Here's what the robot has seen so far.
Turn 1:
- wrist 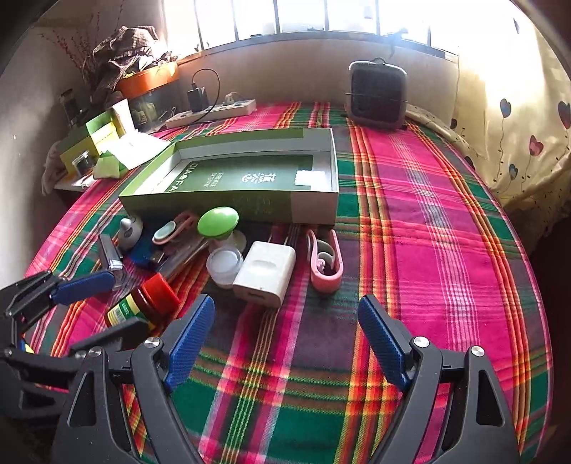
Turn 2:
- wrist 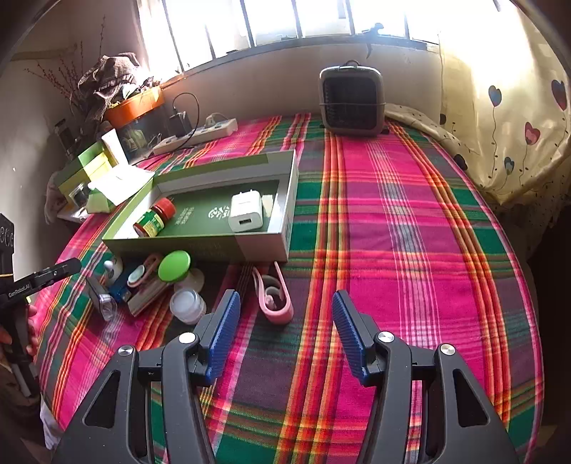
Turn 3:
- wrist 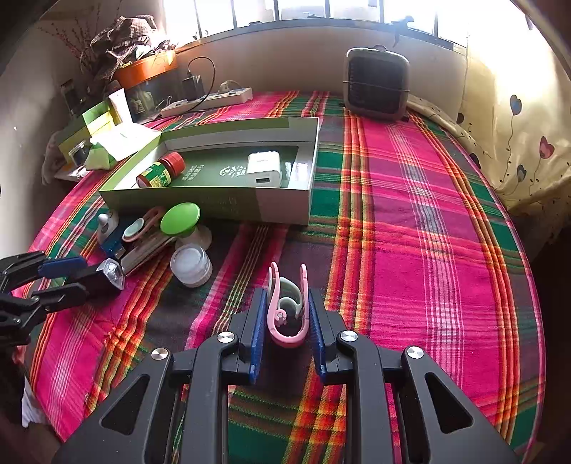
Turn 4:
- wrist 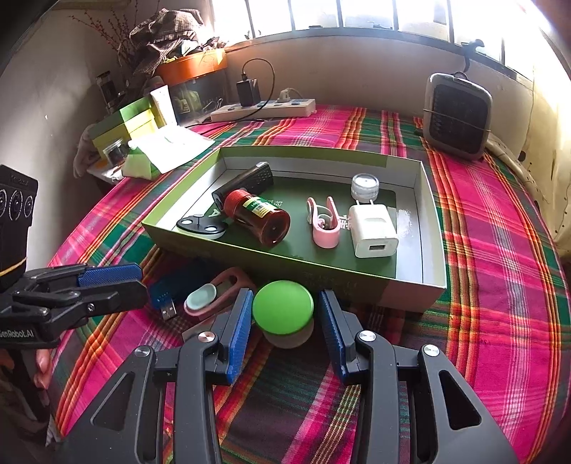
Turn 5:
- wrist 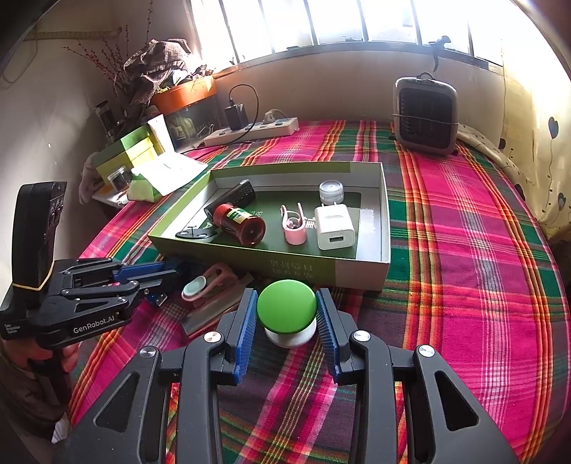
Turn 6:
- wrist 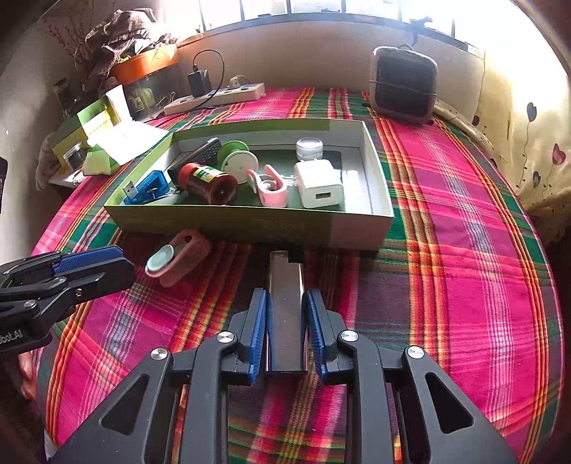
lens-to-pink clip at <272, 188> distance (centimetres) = 18
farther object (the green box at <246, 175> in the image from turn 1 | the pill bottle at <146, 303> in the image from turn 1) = green box
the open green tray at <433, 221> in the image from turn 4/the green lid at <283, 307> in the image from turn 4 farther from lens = open green tray
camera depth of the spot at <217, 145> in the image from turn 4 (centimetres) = 36
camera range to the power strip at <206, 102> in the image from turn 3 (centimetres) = 44
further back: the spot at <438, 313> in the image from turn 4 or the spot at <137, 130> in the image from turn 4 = spot at <137, 130> in the image from turn 4
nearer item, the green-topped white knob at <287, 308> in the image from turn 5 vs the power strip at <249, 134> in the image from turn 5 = green-topped white knob
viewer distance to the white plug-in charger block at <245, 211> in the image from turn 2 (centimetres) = 21
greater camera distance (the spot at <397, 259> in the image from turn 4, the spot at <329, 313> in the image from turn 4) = spot at <397, 259> in the image from turn 4
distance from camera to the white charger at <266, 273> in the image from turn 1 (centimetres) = 14
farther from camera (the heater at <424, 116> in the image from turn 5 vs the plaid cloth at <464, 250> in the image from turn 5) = heater
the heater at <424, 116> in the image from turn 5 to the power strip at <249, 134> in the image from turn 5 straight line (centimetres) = 40
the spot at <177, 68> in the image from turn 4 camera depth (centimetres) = 43
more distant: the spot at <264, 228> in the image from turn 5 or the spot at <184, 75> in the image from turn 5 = spot at <184, 75> in the image from turn 5
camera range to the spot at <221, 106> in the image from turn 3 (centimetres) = 45
